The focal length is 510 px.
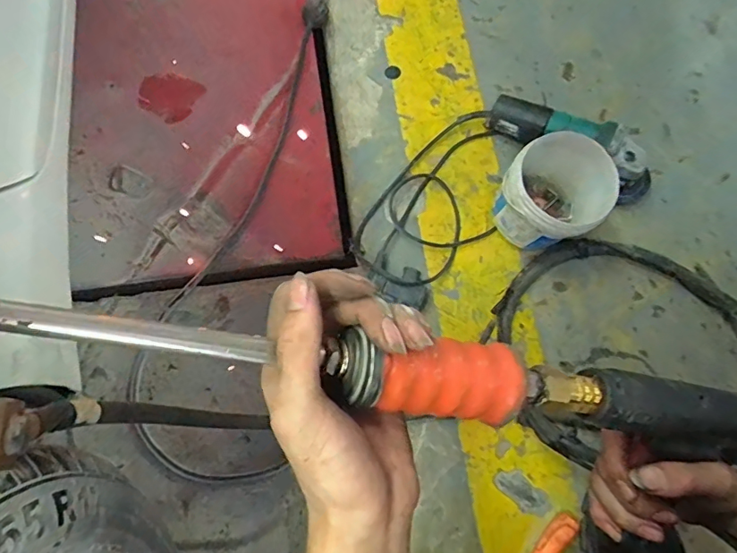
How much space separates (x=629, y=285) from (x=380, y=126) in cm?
48.0

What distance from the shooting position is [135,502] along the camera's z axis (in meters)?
0.498

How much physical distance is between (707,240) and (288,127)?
730mm

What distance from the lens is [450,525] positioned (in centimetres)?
70.3

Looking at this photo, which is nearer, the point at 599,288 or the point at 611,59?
the point at 599,288

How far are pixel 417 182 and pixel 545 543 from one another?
554mm

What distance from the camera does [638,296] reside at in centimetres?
82.6

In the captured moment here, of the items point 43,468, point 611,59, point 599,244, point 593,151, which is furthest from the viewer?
point 611,59

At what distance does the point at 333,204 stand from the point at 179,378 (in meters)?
0.356

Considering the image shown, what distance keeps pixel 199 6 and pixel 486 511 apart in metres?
0.971

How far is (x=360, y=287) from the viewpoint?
0.275 metres

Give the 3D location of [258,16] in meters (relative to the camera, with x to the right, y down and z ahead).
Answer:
(-0.198, -0.468, 0.919)

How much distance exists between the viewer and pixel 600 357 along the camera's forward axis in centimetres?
77.8

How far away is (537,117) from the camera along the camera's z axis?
0.814 metres

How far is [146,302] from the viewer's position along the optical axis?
2.524 feet

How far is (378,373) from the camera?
0.273 m

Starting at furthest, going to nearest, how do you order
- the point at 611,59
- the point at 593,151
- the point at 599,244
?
1. the point at 611,59
2. the point at 599,244
3. the point at 593,151

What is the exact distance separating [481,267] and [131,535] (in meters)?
0.584

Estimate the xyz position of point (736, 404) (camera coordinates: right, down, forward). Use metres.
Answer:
(0.274, 0.095, 0.387)

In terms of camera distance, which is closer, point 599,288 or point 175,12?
point 599,288

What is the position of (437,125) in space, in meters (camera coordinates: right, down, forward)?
(0.117, -0.256, 0.871)

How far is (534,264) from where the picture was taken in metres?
0.813

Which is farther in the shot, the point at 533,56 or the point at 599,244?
the point at 533,56
